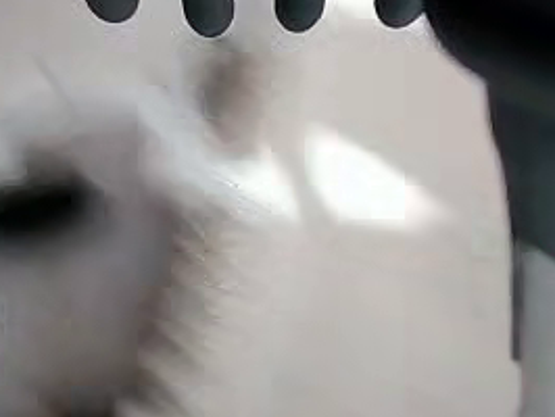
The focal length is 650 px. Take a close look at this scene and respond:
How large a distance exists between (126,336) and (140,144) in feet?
0.59

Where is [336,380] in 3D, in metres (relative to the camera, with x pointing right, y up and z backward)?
(0.039, -0.116, -0.451)

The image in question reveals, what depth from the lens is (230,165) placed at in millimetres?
427

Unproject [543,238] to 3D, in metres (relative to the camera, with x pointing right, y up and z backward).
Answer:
(0.031, -0.004, -0.081)

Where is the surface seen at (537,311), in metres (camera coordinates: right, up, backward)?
(0.034, -0.013, -0.090)

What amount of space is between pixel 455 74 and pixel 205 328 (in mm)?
235

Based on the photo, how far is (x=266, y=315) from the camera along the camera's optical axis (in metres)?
0.44

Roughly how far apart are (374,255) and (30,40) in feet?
1.18

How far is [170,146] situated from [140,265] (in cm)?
11.5

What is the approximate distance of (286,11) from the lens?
7.42 inches

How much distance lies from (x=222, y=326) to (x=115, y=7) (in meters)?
0.31

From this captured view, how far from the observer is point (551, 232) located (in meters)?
0.08

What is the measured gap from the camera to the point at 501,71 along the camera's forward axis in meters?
0.07

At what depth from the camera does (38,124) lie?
572mm

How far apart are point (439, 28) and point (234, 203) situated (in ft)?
1.17

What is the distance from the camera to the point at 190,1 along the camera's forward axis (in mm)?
176

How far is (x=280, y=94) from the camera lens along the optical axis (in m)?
0.42

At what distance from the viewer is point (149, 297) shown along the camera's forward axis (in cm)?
60.8
